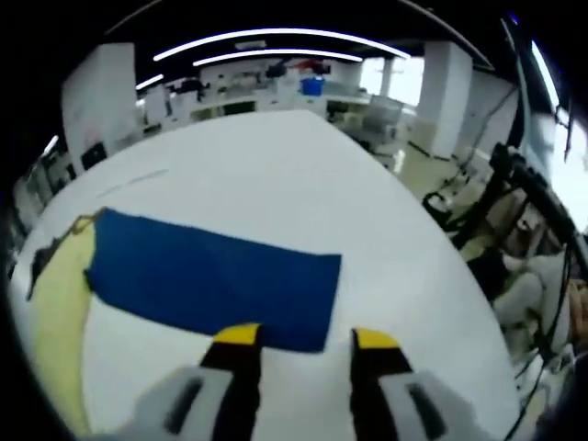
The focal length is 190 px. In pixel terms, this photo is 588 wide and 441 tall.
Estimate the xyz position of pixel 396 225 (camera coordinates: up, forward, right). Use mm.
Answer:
(16, 213, 113)

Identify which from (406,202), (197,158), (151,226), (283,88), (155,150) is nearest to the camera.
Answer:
(151,226)

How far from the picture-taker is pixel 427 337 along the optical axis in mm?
118

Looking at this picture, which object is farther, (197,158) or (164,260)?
(197,158)

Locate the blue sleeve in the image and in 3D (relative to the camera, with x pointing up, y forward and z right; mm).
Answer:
(216, 280), at (-36, 153, -75)

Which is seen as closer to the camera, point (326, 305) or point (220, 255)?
point (326, 305)

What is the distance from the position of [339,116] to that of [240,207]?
312.3 centimetres

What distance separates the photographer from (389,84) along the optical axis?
147.82 inches

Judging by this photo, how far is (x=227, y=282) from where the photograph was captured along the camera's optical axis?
0.15m

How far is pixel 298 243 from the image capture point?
190 millimetres

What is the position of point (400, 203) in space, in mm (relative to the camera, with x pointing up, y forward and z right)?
(51, 248, 139)

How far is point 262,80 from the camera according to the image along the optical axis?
416.2cm

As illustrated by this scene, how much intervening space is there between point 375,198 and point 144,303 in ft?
0.98

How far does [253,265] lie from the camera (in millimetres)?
167

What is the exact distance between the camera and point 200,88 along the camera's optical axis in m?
2.89

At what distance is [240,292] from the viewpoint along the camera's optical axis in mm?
147

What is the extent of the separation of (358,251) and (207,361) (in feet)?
0.52

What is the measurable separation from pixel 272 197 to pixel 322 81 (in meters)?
2.48
